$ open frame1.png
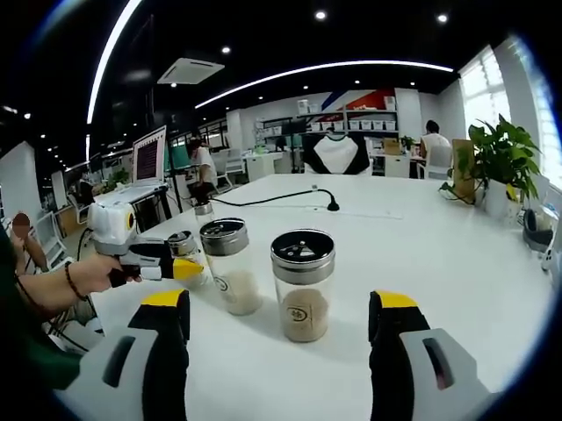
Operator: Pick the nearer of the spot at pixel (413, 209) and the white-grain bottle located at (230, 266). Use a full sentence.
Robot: It looks like the white-grain bottle located at (230, 266) is nearer.
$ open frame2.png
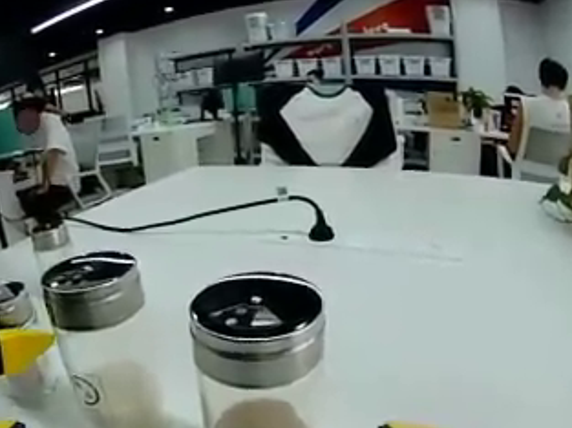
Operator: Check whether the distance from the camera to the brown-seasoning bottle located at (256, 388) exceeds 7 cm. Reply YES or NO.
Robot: YES
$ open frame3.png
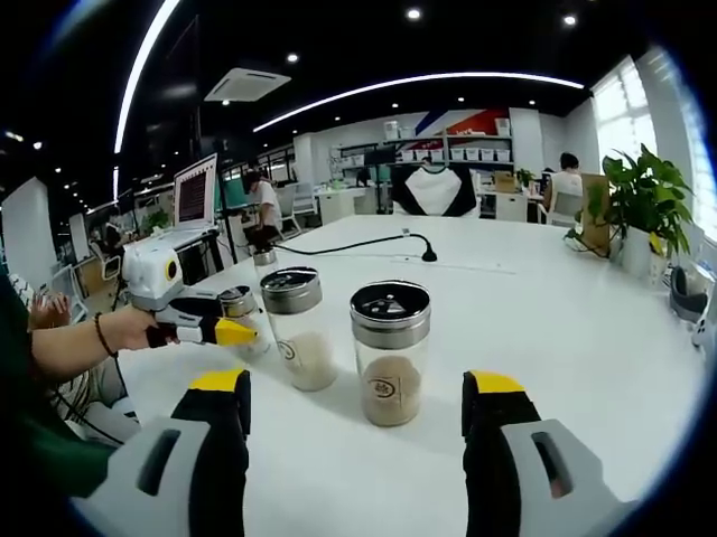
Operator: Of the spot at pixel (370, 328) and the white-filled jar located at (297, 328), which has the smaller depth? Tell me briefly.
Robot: The spot at pixel (370, 328) is the nearer one.
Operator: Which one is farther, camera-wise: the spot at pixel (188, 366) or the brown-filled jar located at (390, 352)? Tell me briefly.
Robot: The spot at pixel (188, 366) is further.
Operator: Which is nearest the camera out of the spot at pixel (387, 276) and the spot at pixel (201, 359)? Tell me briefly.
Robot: Closer: the spot at pixel (201, 359)
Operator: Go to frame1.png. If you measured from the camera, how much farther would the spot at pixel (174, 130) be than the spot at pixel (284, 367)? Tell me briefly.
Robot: The spot at pixel (174, 130) is farther by 147.6 cm.
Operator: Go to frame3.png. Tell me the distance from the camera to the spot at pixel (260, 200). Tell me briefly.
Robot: About 213.4 cm.
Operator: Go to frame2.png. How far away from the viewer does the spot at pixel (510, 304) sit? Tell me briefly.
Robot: Close to 35.5 cm.
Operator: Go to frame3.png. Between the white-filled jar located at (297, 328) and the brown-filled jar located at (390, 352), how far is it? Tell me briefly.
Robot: Somewhere around 8.8 cm.
